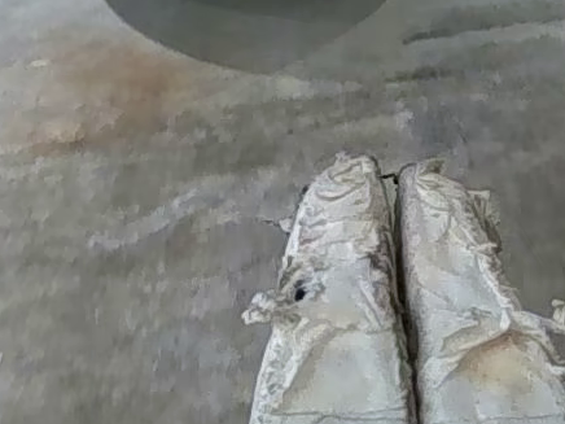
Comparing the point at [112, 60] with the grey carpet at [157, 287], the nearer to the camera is the grey carpet at [157, 287].
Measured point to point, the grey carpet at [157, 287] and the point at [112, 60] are 0.48 m apart.
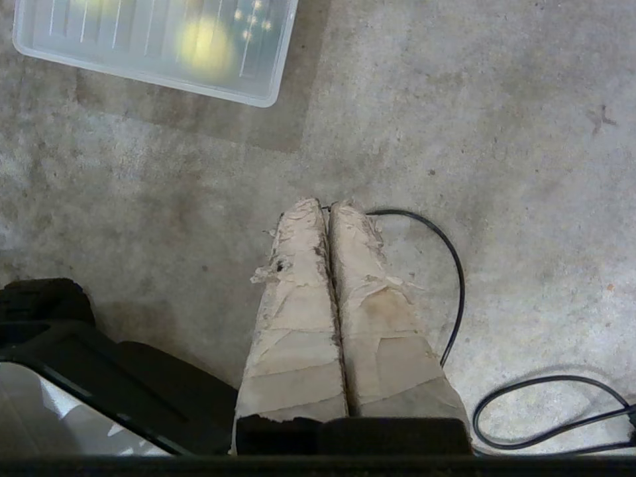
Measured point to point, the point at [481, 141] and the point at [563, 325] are 0.25 m apart.
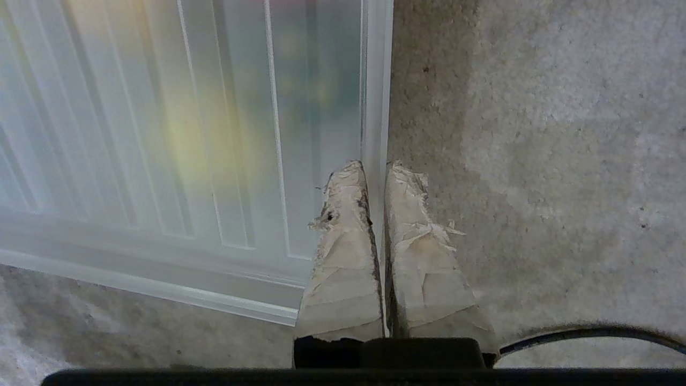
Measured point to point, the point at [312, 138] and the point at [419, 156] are 0.06 m apart.
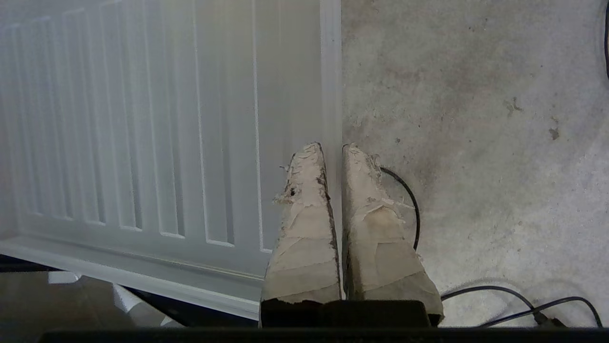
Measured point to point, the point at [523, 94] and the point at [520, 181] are 0.14 m apart.
